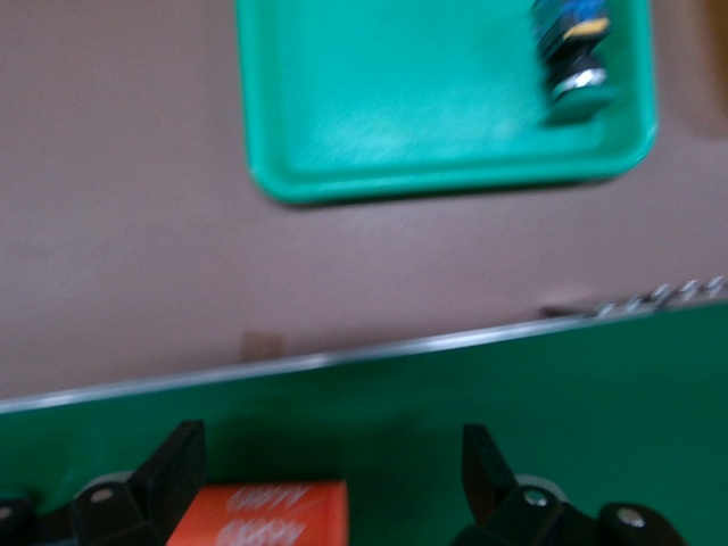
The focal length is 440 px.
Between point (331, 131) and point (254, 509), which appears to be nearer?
point (254, 509)

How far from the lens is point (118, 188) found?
0.300m

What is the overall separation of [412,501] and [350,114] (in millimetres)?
238

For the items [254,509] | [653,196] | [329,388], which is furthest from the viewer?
[653,196]

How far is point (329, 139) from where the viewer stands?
295mm

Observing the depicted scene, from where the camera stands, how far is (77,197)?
300mm

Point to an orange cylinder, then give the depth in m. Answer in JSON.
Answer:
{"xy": [267, 515], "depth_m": 0.191}

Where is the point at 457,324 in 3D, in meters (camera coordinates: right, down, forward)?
(0.061, 0.033, 0.295)

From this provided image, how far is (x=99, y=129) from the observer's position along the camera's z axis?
0.982 ft

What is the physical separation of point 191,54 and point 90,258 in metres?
0.156

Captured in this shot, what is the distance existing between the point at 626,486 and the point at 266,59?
323 mm

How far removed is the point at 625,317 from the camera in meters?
0.223

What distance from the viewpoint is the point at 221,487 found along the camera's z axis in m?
0.211

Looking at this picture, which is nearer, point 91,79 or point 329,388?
point 329,388

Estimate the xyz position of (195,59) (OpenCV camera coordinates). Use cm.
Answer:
(-11.7, -14.6, 29.7)

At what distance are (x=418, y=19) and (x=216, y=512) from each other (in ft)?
1.022

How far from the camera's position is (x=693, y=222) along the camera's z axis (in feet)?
0.955

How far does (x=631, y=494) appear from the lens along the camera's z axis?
224 mm

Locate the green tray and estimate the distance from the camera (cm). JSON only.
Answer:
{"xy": [398, 102], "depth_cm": 29.5}
